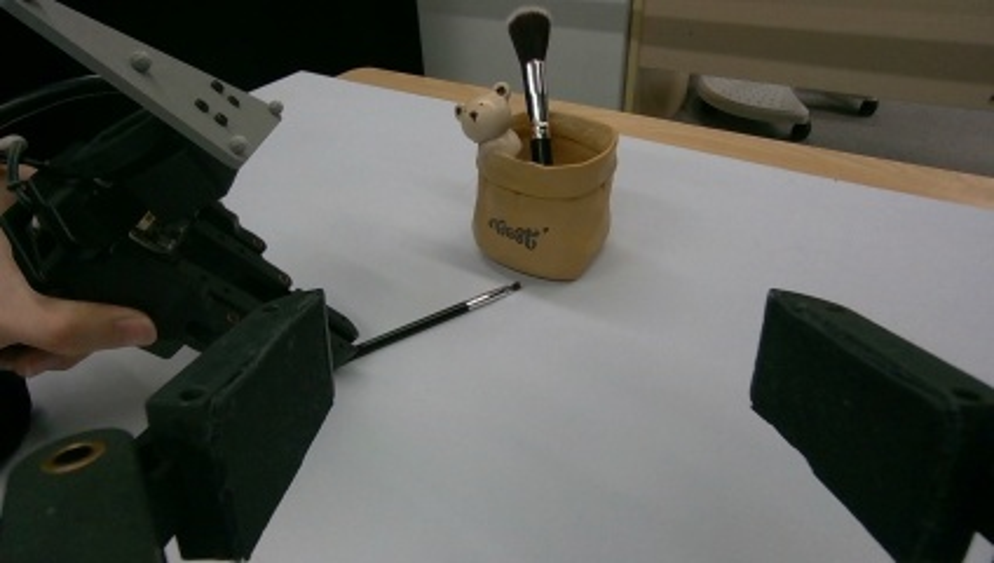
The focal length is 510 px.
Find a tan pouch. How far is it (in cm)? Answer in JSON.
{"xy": [542, 205], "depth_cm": 26.9}
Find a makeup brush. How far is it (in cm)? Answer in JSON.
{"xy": [535, 24], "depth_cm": 29.3}
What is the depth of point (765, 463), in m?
0.208
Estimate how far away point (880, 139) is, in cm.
168.8
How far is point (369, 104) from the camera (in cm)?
54.9
